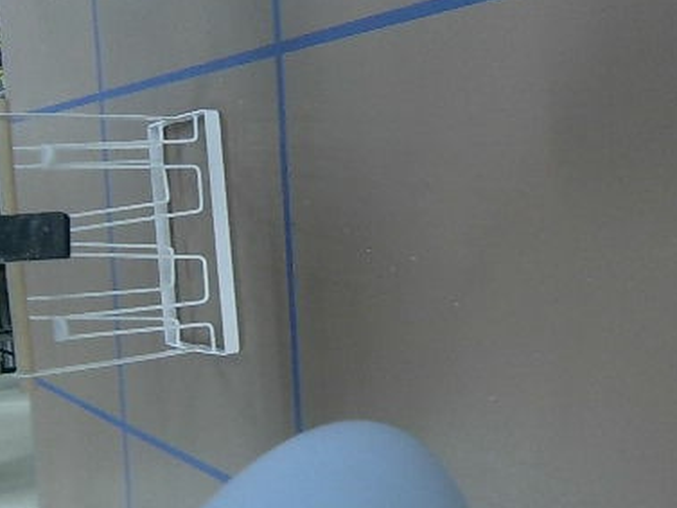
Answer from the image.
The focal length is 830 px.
**Question:** Camera-to-point at column 293, row 192 range?
**Answer:** 690 mm.

**Question:** Check which of the point at column 61, row 411 and the point at column 607, row 241 is farther from the camera.
**Answer:** The point at column 61, row 411.

**Question:** quick q: the point at column 564, row 306 under 300 mm from the cam?
**Answer:** No.

**Question:** Are the camera and the point at column 363, row 9 separated by more than 900 mm?
**Answer:** No.

**Question:** Judge whether the point at column 516, row 173 lies more than 1000 mm away from the camera.
**Answer:** No.

